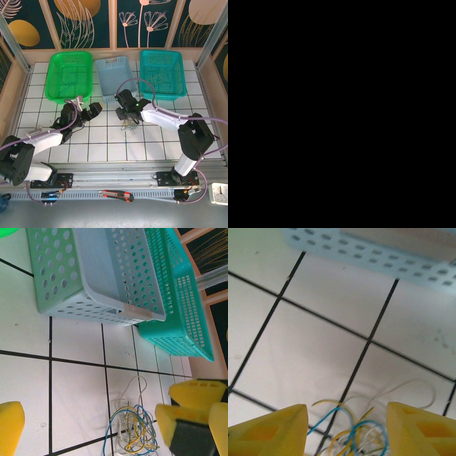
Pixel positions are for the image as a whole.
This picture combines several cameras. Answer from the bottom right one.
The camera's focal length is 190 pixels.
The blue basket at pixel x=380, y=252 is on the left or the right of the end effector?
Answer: Right
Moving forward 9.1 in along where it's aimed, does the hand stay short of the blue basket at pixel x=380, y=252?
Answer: No
